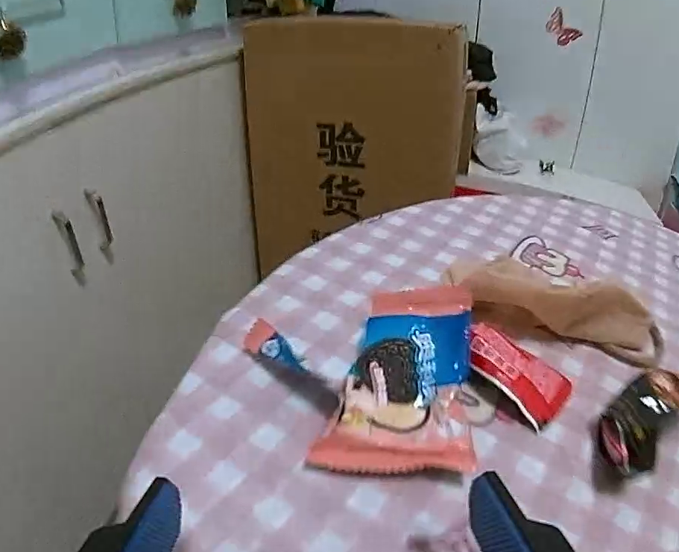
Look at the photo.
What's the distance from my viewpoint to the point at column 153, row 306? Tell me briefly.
Close to 804 mm.

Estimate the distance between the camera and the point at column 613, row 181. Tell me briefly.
Around 1399 mm.

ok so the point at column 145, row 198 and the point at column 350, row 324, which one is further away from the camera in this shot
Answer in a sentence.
The point at column 145, row 198, it's more distant.

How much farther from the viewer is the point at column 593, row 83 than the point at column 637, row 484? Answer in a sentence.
I'd say 1112 mm.

